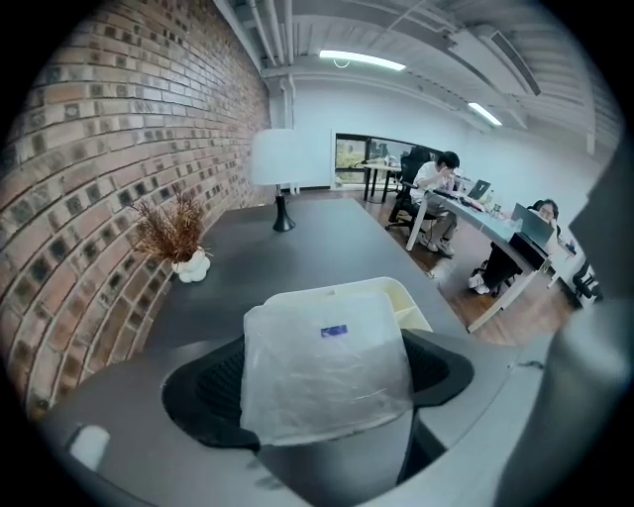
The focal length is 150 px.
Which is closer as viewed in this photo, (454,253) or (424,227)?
(454,253)

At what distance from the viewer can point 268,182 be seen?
0.426m

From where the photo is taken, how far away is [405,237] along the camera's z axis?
1957 millimetres

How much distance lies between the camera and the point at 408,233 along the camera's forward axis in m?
2.041

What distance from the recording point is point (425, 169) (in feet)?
4.489

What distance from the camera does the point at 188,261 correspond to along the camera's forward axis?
337 millimetres

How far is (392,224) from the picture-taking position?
207.5cm

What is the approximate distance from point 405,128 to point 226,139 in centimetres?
402.4

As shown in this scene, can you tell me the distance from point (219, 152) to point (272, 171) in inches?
33.41

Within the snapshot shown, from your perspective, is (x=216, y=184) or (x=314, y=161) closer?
(x=216, y=184)

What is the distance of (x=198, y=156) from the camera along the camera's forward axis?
61.0cm

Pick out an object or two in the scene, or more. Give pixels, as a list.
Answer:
- tissue pack [327, 366]
- cream box [408, 302]

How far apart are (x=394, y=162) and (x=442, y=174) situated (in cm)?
175.1

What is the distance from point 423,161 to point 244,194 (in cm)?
222.7

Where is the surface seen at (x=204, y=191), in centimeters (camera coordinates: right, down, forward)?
(-66.9, -36.8, 70.7)

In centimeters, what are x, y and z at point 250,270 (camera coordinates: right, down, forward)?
(-20.7, 5.0, 42.2)

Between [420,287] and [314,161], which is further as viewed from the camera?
[314,161]

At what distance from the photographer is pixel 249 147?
1.421m
